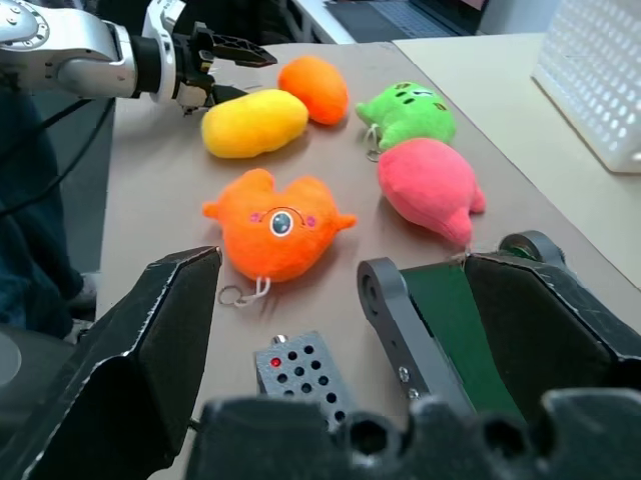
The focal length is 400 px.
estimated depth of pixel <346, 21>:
905 mm.
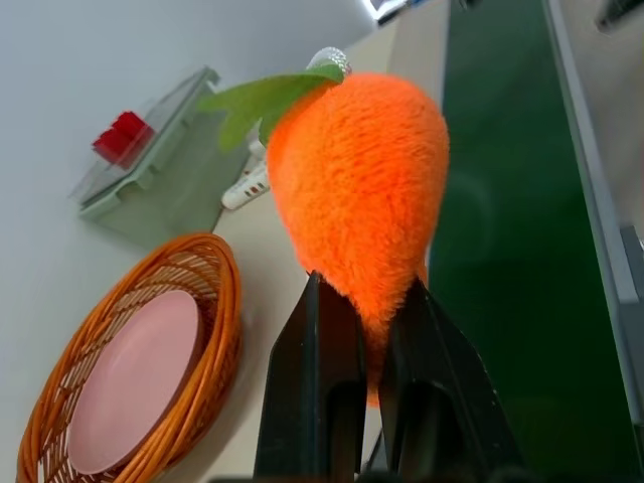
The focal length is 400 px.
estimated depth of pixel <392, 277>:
70 mm.
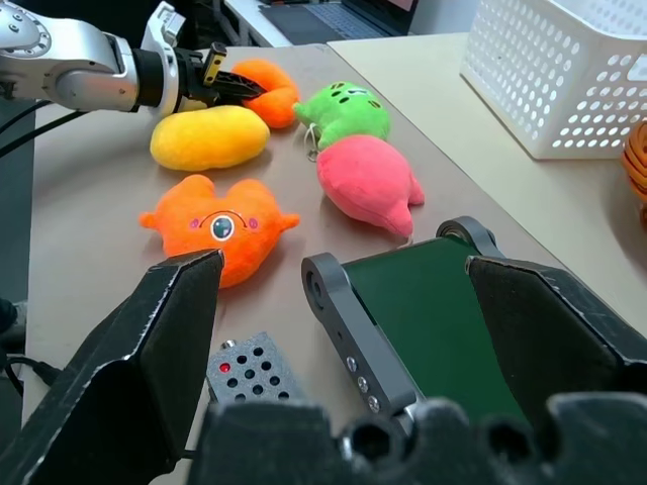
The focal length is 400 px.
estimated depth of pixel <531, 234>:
342 mm.
